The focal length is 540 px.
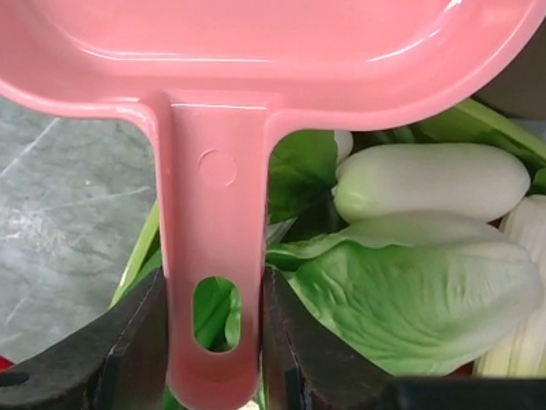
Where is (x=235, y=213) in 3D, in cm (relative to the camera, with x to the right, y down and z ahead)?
(-0.9, 0.2, 12.8)

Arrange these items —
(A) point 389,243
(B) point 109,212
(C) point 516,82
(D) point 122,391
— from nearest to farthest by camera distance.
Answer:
(D) point 122,391 → (A) point 389,243 → (C) point 516,82 → (B) point 109,212

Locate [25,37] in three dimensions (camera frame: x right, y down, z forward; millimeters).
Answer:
(-61, -41, 128)

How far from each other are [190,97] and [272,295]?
48mm

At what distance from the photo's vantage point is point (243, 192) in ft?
0.413

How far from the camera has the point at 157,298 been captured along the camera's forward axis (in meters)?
0.118

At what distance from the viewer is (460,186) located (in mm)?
339

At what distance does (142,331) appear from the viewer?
9.7 cm

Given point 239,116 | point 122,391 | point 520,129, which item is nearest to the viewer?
point 122,391

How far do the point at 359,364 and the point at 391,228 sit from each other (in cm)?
22.2

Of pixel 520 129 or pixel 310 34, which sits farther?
pixel 520 129

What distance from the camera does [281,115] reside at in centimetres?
11.6

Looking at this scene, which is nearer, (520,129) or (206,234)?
(206,234)

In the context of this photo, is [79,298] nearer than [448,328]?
No

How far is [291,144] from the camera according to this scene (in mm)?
303

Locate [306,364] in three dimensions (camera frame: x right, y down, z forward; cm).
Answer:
(0.5, 2.5, 8.3)

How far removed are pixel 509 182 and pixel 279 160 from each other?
152 millimetres

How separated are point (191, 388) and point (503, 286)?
0.204 m

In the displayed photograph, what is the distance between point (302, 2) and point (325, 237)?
0.157 m

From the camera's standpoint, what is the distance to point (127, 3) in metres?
0.131

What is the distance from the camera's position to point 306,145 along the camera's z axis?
0.306 m

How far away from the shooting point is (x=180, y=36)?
13.4cm

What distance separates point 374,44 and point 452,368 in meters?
0.217
